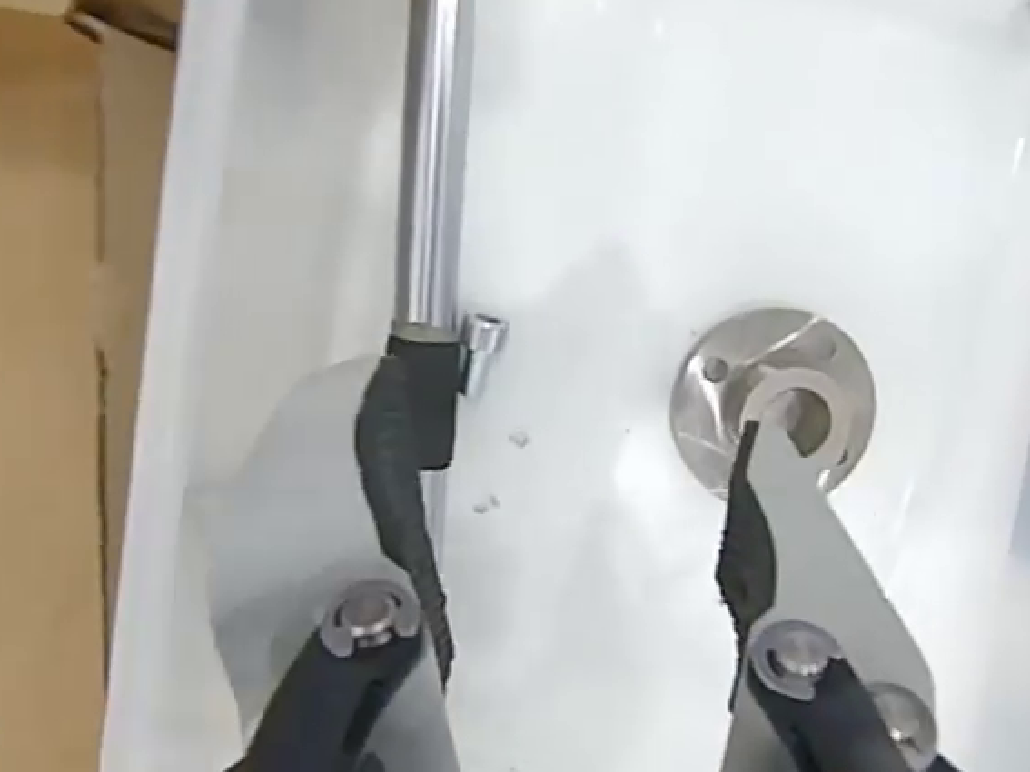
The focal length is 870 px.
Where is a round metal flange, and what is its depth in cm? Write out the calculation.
Position in the image: (794, 371)
Edges: (671, 405), (875, 394)
Size in the image = √((875 − 671)² + (405 − 394)²) = 204 px
Real size ≈ 5.8 cm
Distance from the camera = focal length × real size ÷ size in the image = 870 × 5.8 ÷ 204 = 24.7 cm
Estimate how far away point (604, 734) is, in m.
0.262
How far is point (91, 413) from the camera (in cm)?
22.6
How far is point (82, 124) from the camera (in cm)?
21.2
